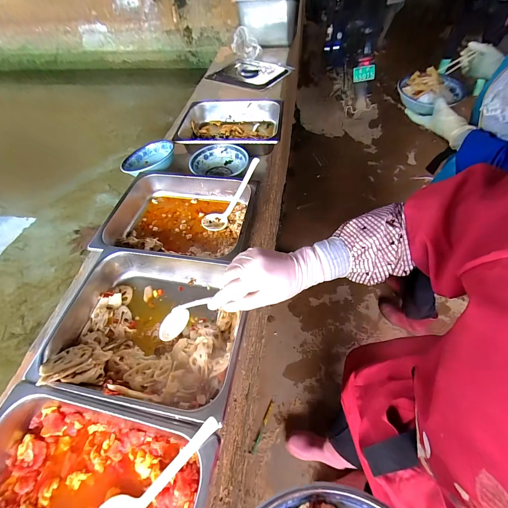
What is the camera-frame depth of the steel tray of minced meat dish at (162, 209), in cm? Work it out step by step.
Edges: (96, 233), (244, 244)
Physical span across the view ~ 35.4 cm
Span in the image = sqrt((244 - 96)**2 + (244 - 233)**2) = 148 px
Focal length ~ 270 px
Depth = focal length * physical span / span in the image = 270 * 35.4 / 148 = 64.6 cm
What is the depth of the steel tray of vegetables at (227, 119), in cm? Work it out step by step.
Edges: (180, 122), (281, 121)
Physical span across the view ~ 33.4 cm
Span in the image = sqrt((281 - 180)**2 + (122 - 121)**2) = 101 px
Depth = focal length * physical span / span in the image = 270 * 33.4 / 101 = 89.3 cm
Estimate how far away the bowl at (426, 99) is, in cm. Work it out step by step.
Edges: (398, 94), (465, 94)
Physical span across the view ~ 17.8 cm
Span in the image = 465 - 398 = 67 px
Depth = focal length * physical span / span in the image = 270 * 17.8 / 67 = 71.7 cm
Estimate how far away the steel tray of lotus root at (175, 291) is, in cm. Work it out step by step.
Edges: (27, 370), (224, 416)
Physical span across the view ~ 36.4 cm
Span in the image = sqrt((224 - 27)**2 + (416 - 370)**2) = 202 px
Depth = focal length * physical span / span in the image = 270 * 36.4 / 202 = 48.7 cm
